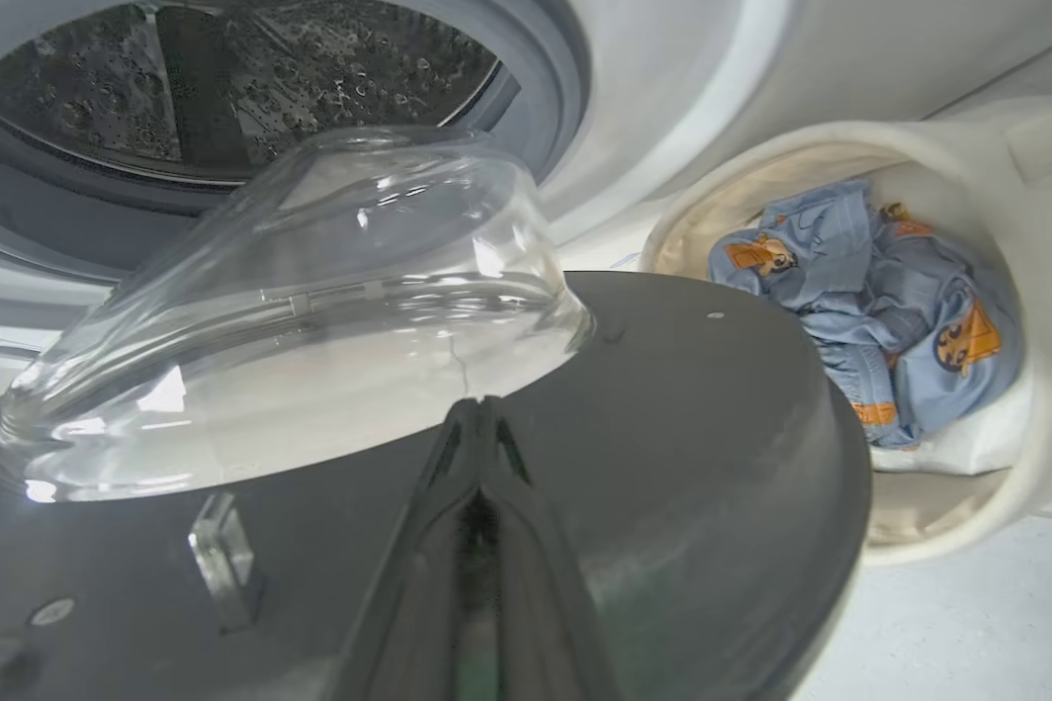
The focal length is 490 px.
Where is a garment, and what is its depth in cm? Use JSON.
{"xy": [903, 306], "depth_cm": 32.2}
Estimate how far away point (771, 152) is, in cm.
27.1
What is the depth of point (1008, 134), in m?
0.243
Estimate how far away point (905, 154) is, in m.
0.264
